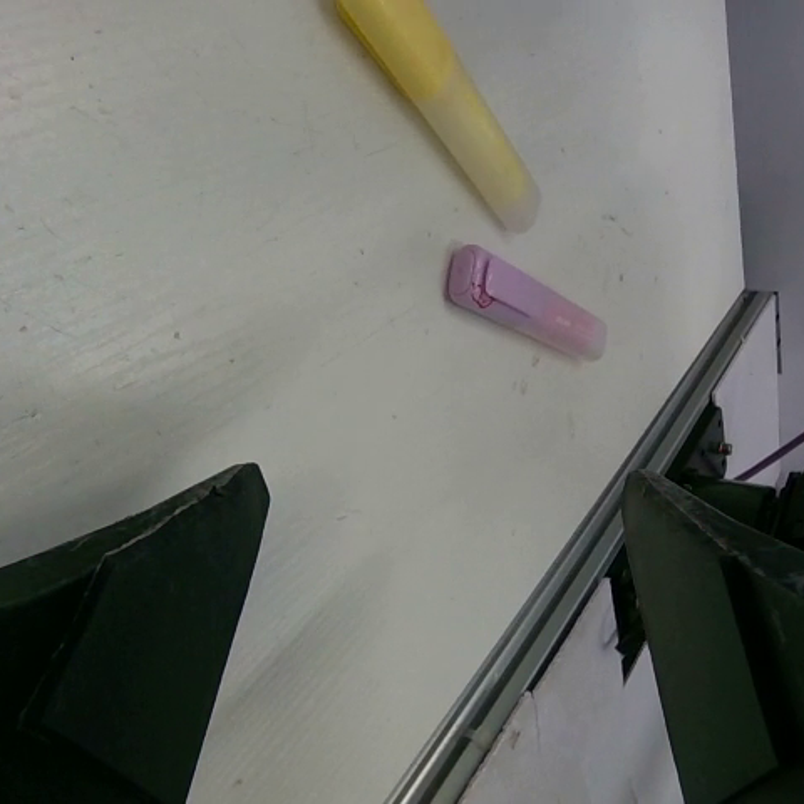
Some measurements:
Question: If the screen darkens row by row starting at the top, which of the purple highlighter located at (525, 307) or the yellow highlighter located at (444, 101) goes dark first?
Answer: the yellow highlighter

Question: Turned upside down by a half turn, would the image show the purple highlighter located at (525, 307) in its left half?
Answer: yes

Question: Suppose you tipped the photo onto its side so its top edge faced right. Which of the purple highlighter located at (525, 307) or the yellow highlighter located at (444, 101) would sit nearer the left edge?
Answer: the purple highlighter

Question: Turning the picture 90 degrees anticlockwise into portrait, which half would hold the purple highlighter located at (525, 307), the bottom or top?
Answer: top

